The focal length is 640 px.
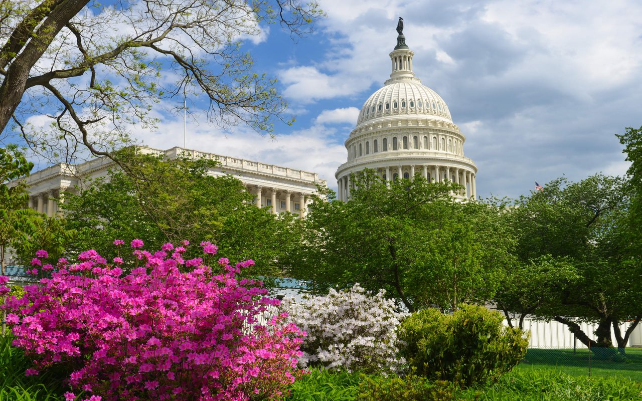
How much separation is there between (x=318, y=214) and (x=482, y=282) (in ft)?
42.3

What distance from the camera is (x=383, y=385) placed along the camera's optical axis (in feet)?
30.9

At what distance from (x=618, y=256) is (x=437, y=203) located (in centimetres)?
1392

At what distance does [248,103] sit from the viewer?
640 inches

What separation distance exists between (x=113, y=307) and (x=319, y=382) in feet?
13.2

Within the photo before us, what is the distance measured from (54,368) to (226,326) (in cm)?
315

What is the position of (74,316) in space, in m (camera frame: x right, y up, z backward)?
(-3.43, -1.61, -8.98)

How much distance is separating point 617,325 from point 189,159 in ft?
108

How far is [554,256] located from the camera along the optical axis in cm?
4491

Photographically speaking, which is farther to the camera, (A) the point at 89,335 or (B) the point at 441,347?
(B) the point at 441,347

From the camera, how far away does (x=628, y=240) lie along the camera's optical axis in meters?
33.3

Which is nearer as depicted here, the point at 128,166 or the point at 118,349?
the point at 118,349

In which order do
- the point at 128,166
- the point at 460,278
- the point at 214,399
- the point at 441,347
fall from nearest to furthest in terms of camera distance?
the point at 214,399 → the point at 441,347 → the point at 128,166 → the point at 460,278

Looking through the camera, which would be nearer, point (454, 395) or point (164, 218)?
point (454, 395)

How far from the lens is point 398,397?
9133 mm

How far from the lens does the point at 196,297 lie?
9320mm

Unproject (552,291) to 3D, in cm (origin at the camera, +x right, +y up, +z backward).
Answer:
(1479, -584, -4112)

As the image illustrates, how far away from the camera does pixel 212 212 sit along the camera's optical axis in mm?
18578

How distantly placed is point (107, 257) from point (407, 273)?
63.9 feet

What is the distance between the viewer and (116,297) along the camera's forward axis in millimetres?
8961

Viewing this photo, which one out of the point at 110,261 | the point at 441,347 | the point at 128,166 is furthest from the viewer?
the point at 110,261

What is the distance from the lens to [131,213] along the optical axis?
38406 millimetres

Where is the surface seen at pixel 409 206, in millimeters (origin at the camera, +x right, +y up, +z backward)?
(4959, -323, -36125)
